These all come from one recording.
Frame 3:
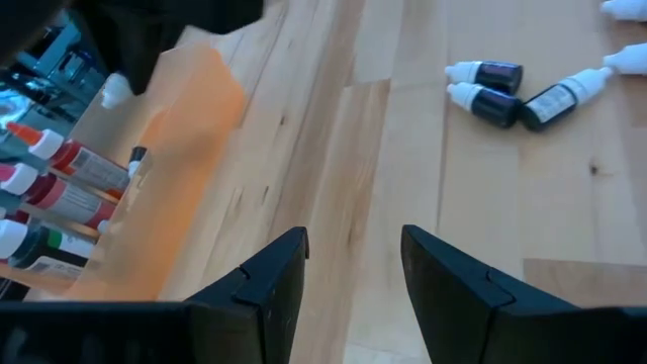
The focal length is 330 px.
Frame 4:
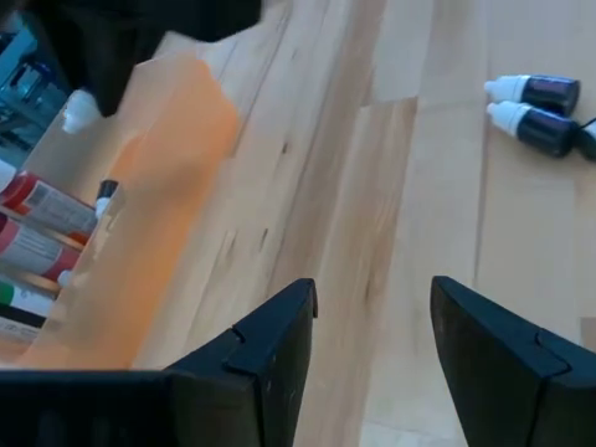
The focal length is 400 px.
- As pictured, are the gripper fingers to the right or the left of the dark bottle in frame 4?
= left
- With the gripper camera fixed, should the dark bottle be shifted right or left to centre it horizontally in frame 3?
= left
